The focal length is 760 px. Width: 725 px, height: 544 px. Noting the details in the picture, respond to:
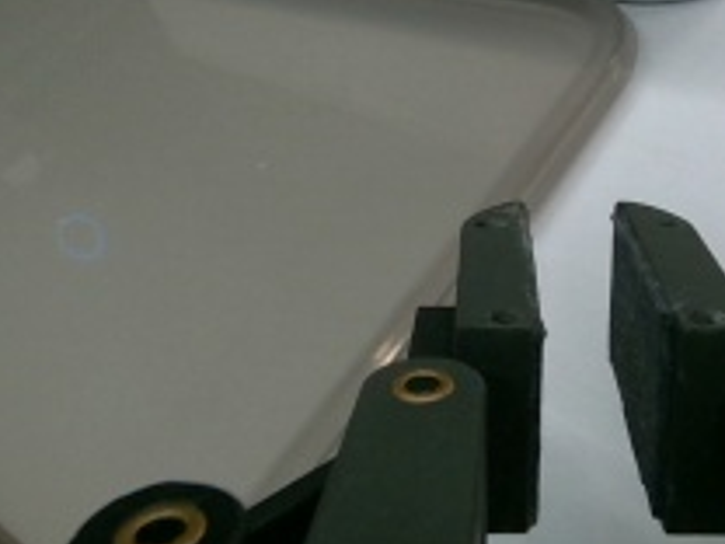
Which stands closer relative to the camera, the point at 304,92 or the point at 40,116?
the point at 304,92

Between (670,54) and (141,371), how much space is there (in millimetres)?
149

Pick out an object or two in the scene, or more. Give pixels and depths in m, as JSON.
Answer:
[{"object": "lid", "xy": [123, 193], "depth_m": 0.217}]

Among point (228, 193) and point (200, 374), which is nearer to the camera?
point (200, 374)

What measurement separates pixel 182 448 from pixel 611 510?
81 mm

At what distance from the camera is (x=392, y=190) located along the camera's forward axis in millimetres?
184

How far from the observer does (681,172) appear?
15.9 centimetres

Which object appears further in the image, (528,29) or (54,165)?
(54,165)

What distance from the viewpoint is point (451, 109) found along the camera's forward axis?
19.6 cm

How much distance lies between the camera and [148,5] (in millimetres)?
292

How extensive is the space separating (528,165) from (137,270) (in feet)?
0.315

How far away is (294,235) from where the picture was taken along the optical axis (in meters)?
0.184

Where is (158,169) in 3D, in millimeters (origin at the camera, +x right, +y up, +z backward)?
(-54, 28, -219)

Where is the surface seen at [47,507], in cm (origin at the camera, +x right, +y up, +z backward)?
(-5.7, -4.3, -15.6)

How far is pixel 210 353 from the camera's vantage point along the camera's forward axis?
168mm

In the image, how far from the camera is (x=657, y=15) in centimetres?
19.8

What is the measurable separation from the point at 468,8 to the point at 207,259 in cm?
10.8

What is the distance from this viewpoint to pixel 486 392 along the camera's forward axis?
0.071 meters
